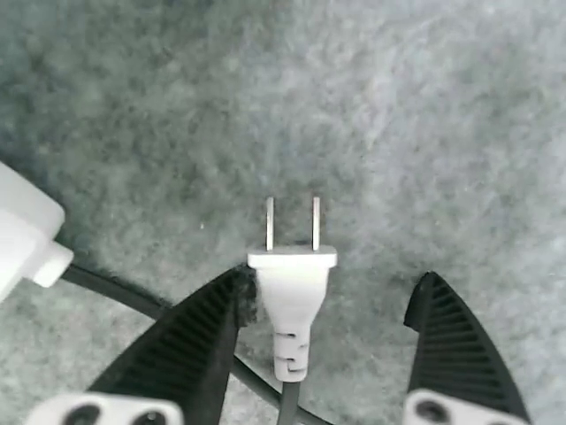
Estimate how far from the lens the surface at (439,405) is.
The depth of the surface at (439,405) is 7.1 centimetres.
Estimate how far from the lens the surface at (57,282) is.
The depth of the surface at (57,282) is 12.2 centimetres.
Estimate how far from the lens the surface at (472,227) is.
The depth of the surface at (472,227) is 12.4 centimetres.
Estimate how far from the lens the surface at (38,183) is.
The depth of the surface at (38,183) is 11.1 centimetres.
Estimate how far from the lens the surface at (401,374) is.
The depth of the surface at (401,374) is 14.3 centimetres.
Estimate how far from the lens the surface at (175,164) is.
The depth of the surface at (175,164) is 11.2 centimetres.
